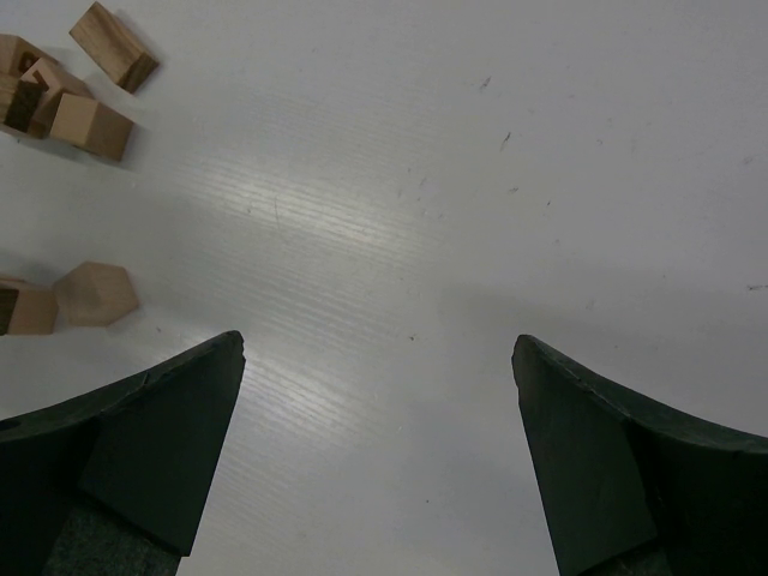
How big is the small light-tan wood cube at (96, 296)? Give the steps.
True size ≈ 3.8 cm
Edges: (81, 266), (110, 323)
Apparent size = √((110 − 81)² + (323 − 266)²) = 64 px
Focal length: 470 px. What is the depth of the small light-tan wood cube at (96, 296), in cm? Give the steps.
Distance from the camera = focal length × true size / apparent size = 470 × 3.8 / 64 = 27.9 cm
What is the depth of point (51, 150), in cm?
33.1
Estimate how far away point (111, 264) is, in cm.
31.0
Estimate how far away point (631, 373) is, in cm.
23.6
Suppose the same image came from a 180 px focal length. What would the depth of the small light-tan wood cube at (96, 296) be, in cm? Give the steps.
Distance from the camera = focal length × true size / apparent size = 180 × 3.8 / 64 = 10.7 cm
